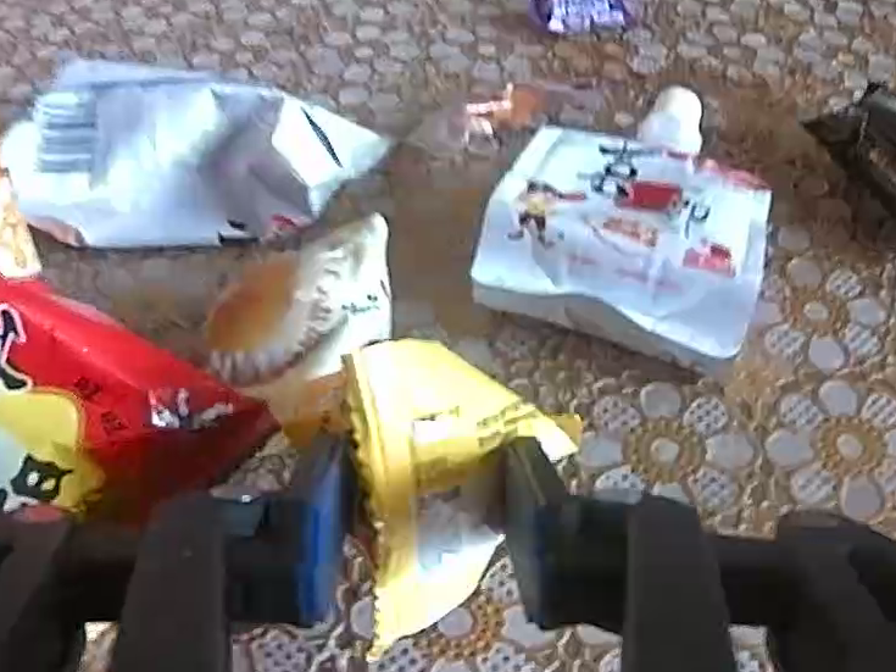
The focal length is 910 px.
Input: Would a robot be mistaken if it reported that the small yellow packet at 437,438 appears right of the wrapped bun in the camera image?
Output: No.
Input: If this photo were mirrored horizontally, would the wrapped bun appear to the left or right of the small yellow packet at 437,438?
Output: Right.
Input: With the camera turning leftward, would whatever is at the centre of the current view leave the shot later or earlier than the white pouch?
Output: Later.
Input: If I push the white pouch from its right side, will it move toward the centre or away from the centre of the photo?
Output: Toward the centre.
